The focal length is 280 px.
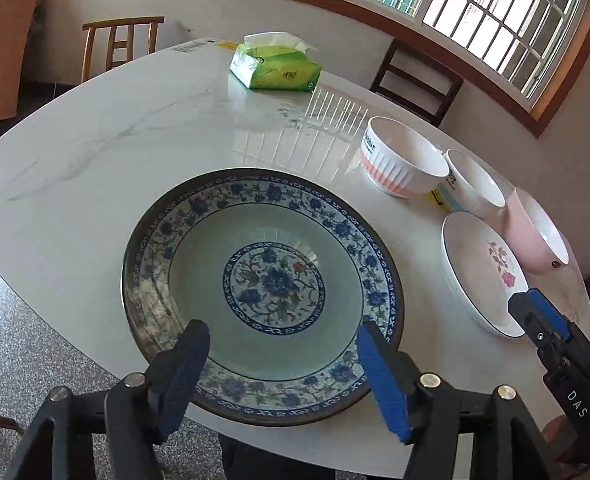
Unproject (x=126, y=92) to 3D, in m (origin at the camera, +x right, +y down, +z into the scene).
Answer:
(-0.226, -0.204, 0.294)

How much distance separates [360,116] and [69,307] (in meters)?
0.46

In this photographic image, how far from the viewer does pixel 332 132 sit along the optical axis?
0.35m

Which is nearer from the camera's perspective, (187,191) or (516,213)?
(187,191)

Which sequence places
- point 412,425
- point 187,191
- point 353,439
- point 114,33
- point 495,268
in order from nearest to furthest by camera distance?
point 412,425
point 353,439
point 187,191
point 495,268
point 114,33

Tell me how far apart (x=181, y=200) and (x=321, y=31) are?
110.3 cm

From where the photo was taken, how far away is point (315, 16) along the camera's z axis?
857 mm

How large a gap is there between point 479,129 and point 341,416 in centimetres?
132.6

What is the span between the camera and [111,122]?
0.24 metres

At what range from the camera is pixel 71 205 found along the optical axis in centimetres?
17.1

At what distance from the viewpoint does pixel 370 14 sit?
0.80 m

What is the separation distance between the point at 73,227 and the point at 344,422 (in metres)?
0.23

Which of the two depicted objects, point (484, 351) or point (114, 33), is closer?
point (484, 351)

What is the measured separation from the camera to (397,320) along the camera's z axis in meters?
0.17

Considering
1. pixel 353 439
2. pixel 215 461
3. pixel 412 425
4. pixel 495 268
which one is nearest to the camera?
pixel 412 425

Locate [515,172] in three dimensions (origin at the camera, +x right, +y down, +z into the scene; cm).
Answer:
(112.1, -34.8, 107.4)

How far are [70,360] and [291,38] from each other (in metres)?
0.98

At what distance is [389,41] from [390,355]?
1.19 meters

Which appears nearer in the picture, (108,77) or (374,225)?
(374,225)

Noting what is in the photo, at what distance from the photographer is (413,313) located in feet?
0.68

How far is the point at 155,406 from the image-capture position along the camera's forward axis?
0.06 meters

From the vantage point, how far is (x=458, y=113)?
0.99m

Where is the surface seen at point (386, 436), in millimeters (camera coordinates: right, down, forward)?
(61, 125, 142)
